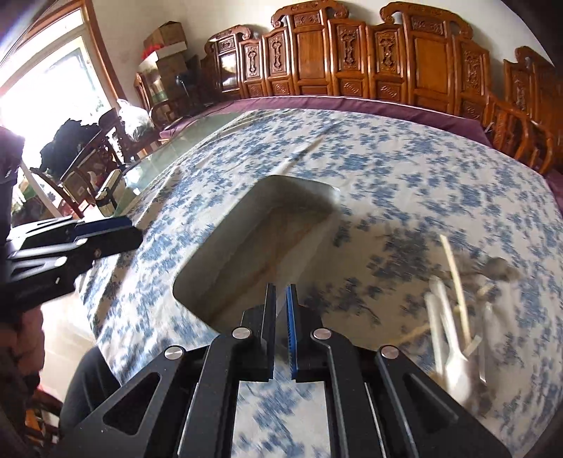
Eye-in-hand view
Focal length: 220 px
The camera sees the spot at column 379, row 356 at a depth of 6.4 centimetres.
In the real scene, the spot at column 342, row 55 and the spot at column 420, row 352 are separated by 135.4 centimetres, point to point.
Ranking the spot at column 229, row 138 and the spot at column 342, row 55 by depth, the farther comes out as the spot at column 342, row 55.
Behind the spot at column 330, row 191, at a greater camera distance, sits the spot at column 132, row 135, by 106.8 centimetres.
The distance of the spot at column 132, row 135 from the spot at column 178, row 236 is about 166.4 centimetres.
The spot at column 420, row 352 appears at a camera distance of 16.1 centimetres.
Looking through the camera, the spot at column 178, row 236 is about 34.2 centimetres away.
